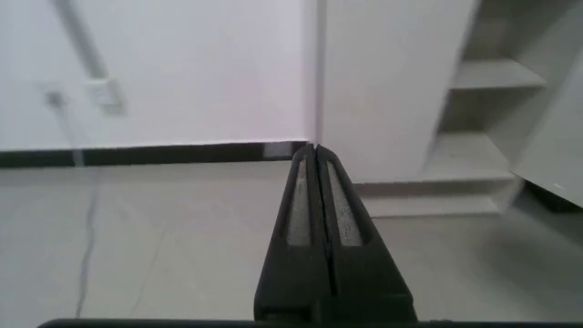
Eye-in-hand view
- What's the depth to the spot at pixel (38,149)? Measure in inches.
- Looks like 31.3 inches.
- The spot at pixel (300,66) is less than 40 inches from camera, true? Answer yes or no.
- Yes
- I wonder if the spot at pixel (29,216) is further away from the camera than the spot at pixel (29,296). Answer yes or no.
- Yes
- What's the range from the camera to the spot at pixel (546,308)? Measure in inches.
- Approximately 21.3 inches.
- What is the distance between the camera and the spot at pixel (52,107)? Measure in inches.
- About 28.4 inches.
